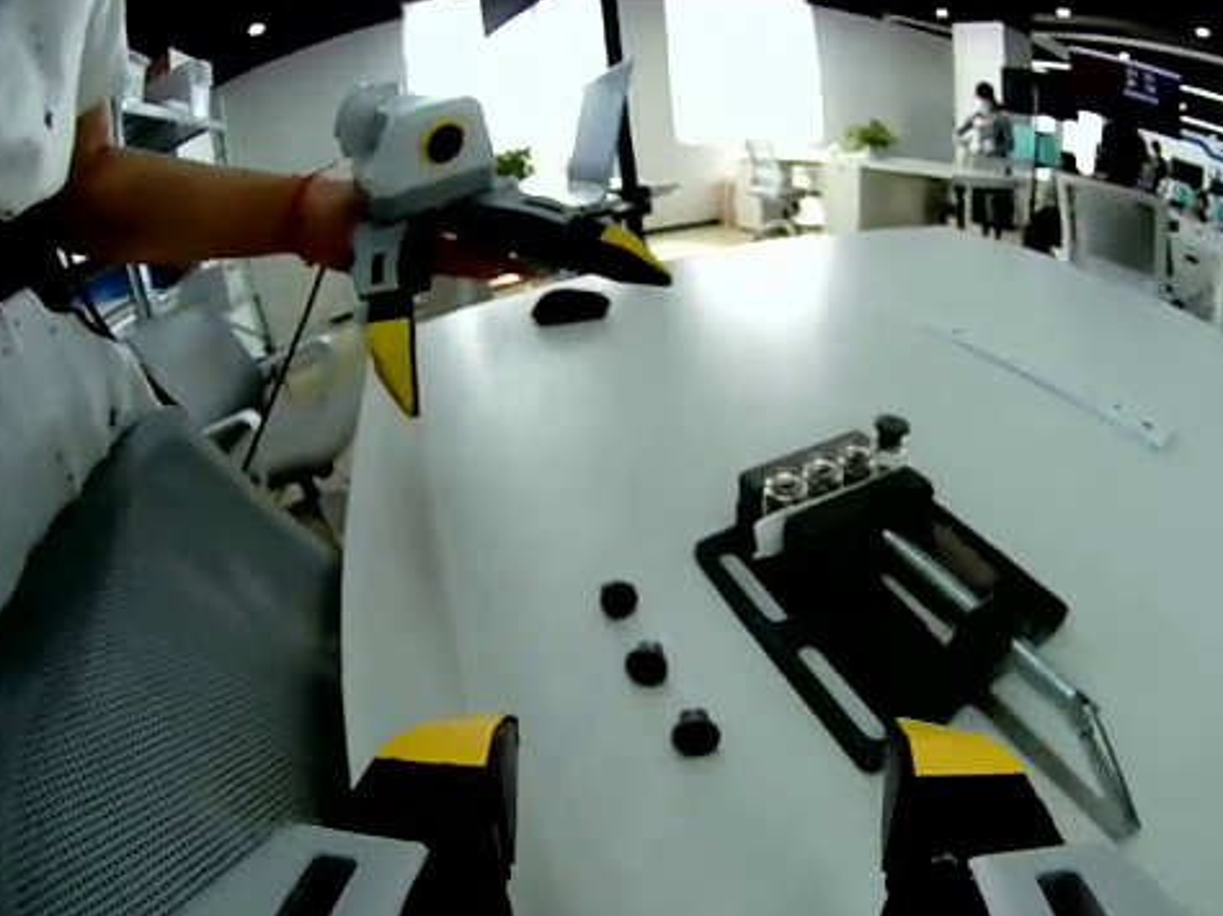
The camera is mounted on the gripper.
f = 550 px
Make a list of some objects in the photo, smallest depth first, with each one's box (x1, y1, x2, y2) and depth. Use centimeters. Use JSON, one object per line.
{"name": "small black knob", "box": [671, 710, 720, 759], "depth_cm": 19.0}
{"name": "small black knob", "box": [624, 642, 668, 686], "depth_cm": 21.9}
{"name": "small black knob", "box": [599, 581, 637, 619], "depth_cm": 25.4}
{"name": "small black knob", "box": [875, 413, 911, 449], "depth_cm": 26.1}
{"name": "white plastic strip", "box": [921, 320, 1171, 449], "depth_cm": 35.3}
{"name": "computer monitor", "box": [568, 62, 632, 196], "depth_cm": 88.6}
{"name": "green potted plant", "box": [495, 147, 534, 181], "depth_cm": 285.4}
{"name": "white office desk", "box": [820, 155, 1029, 235], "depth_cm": 350.2}
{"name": "green potted plant", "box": [844, 119, 898, 155], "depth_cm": 377.9}

